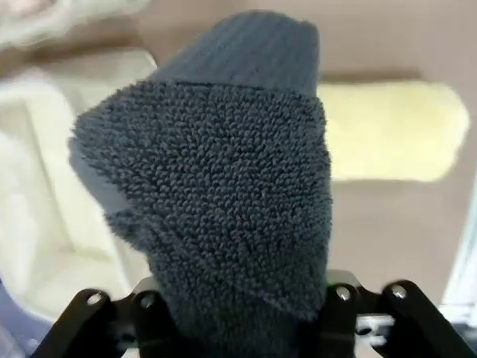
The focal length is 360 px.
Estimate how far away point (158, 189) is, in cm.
8.9
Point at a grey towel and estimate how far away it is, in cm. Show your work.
Pixel: (226, 195)
Edge pixels: (101, 206), (330, 185)
Span in pixels = √((330 − 101)² + (206 − 185)²) = 230 px
True span ≈ 6.2 cm
Distance = focal length × true span ÷ span in pixels = 360 × 6.2 ÷ 230 = 9.7 cm
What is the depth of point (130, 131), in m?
0.090
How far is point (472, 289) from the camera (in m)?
0.502
